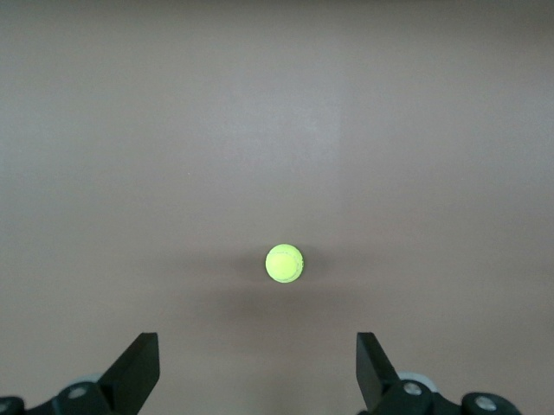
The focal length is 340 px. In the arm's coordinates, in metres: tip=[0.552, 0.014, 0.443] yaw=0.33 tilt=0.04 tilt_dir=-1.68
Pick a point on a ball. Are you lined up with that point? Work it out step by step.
Ball: pixel (283, 259)
Spot straight below the gripper: (278, 215)
Gap right in the picture ≈ 0.008 m
Gap up in the picture ≈ -0.068 m
Picture right, in the arm's axes = (cos(yaw), sin(yaw)) = (cos(0.33), sin(0.33)) = (0.946, 0.324)
Picture up, in the arm's axes = (-sin(yaw), cos(yaw)) = (-0.324, 0.946)
Move = gap right × picture right + gap up × picture up = 0.008 × (0.946, 0.324) + (-0.068) × (-0.324, 0.946) = (0.030, -0.062) m
Target = tip + move = (0.552, 0.014) + (0.030, -0.062) = (0.582, -0.048) m
Length of the move = √(0.030² + (-0.062)²) = 0.069 m
Lined up (within 0.02 m)? 0.069 ≥ 0.02, so no
